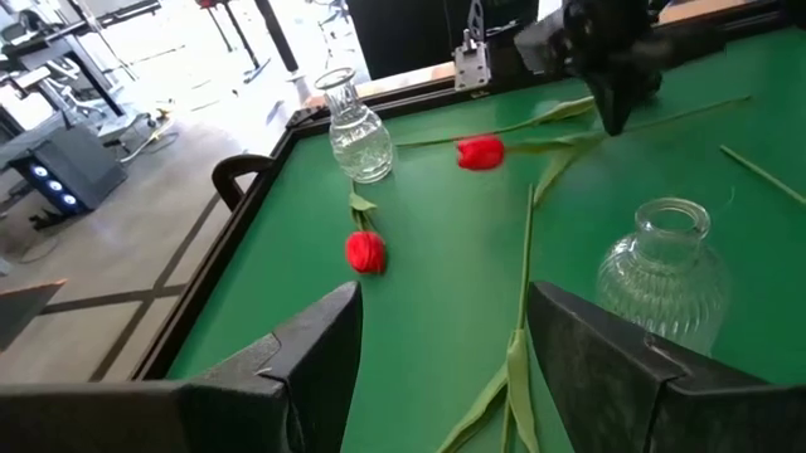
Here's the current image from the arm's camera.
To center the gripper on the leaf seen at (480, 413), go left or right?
right
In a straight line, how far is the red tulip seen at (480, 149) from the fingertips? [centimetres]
about 34.0 centimetres
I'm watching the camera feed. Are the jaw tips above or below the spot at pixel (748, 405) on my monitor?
above
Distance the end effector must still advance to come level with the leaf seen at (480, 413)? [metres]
about 0.111 metres
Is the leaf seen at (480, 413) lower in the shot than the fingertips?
yes
